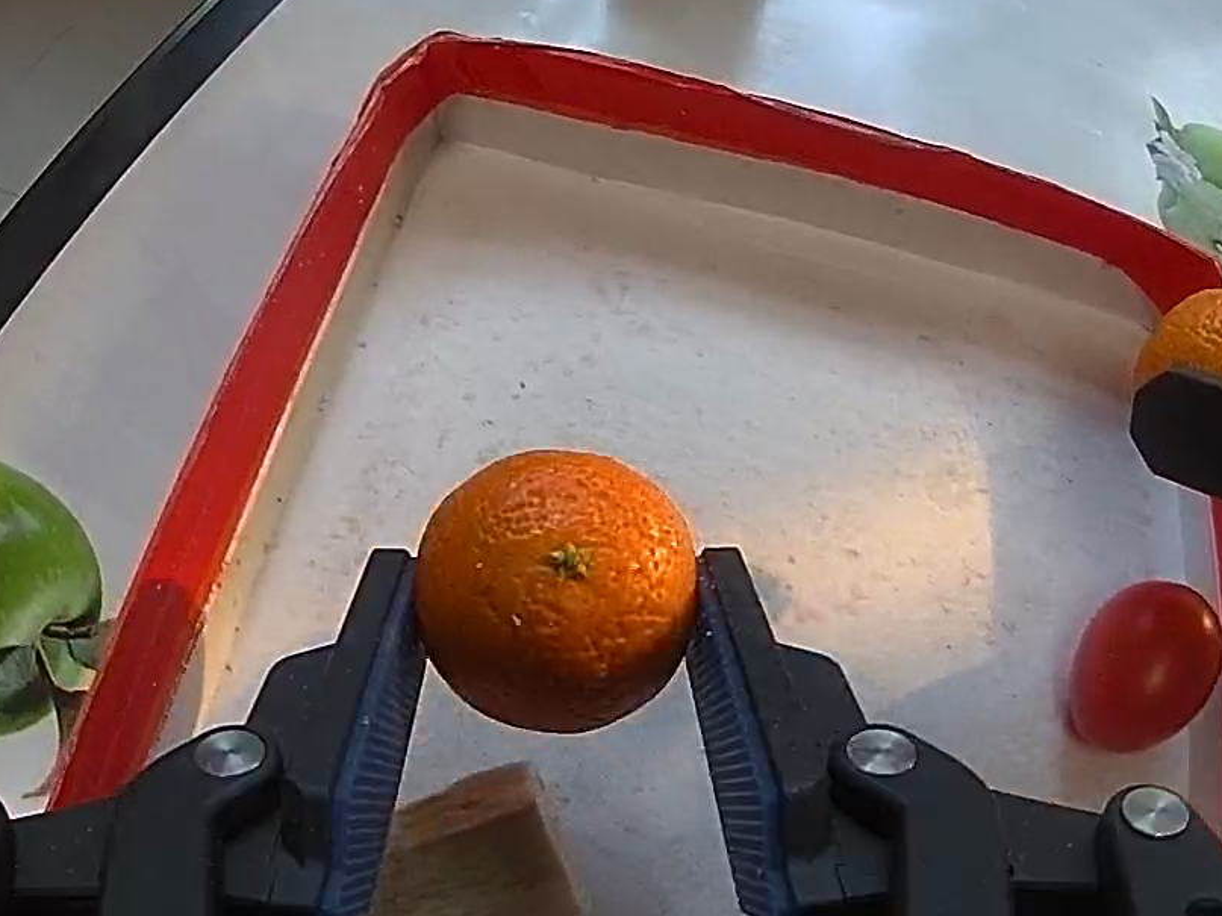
After img = np.fliplr(img), which side of the red tomato at (x=1148, y=656) is the orange at (x=561, y=568) on, left or right? -> right
A person faces the camera. To push the red tomato at (x=1148, y=656) toward the orange at (x=561, y=568), which way should they slide it, their left or right? -> right
